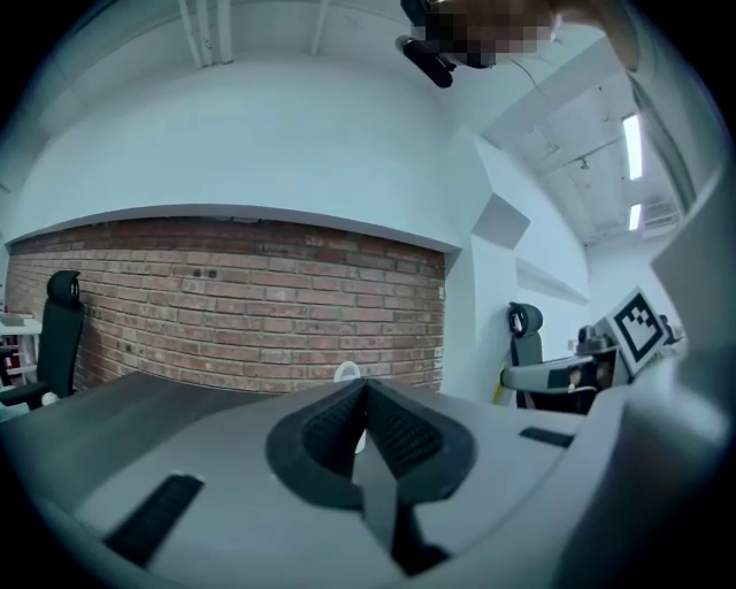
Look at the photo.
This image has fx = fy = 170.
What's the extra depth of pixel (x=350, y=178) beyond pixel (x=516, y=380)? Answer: 46 centimetres
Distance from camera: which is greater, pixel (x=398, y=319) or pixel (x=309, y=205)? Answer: pixel (x=398, y=319)
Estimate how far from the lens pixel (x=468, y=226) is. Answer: 73 centimetres
